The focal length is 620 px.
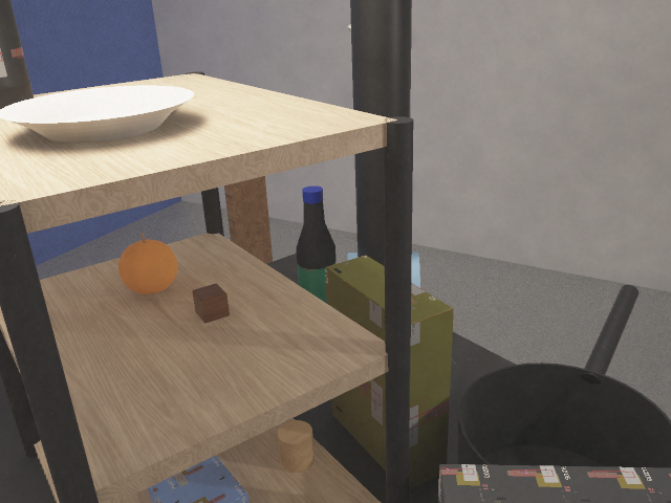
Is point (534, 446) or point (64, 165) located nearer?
point (64, 165)

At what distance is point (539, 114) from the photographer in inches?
107.08

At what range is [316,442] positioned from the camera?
28.52 inches

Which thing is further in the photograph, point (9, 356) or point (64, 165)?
point (9, 356)

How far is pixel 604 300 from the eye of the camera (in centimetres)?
268.0

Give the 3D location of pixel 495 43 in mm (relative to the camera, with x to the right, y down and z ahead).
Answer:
(694, -904, 2700)

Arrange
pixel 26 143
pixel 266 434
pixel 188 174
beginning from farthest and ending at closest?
1. pixel 266 434
2. pixel 26 143
3. pixel 188 174

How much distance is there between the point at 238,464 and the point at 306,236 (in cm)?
34.9

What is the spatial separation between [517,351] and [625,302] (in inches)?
65.55

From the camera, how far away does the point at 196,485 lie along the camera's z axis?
636 millimetres

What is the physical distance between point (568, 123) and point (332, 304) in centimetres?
228.3

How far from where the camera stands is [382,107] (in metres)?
0.757

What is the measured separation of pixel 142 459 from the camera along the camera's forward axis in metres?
0.427

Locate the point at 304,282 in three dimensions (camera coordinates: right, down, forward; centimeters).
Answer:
(-4.7, 4.7, 94.0)

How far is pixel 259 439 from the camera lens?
733 millimetres

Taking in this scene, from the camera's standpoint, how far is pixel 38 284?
33.2cm

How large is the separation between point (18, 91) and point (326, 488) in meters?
0.491
